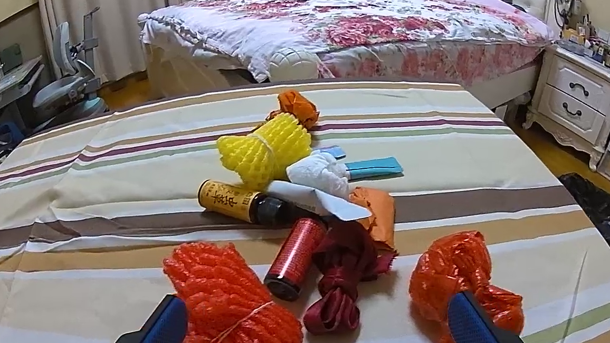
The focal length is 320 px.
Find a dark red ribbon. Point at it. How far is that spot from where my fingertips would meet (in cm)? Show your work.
Where the fingertips would meet: at (315, 292), depth ≈ 13.1 cm
Dark red ribbon: at (345, 257), depth ≈ 18.9 cm
Forward = object depth − fingertip depth = 18.9 − 13.1 = 5.8 cm
Right of the fingertips ≈ 1.7 cm
Down from the fingertips ≈ -0.6 cm
Straight-line distance = √(forward² + right² + down²) = √(5.8² + 1.7² + (-0.6)²) = 6.1 cm
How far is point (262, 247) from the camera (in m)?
0.223
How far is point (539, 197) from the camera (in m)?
0.252
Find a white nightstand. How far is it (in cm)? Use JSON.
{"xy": [577, 100], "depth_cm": 124.9}
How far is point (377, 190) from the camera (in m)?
0.246
